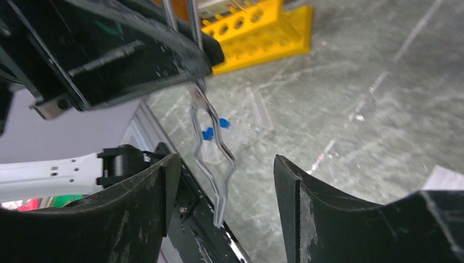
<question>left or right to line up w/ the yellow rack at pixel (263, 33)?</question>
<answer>Right.</answer>
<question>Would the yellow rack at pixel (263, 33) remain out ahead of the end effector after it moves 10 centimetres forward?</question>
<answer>Yes.</answer>
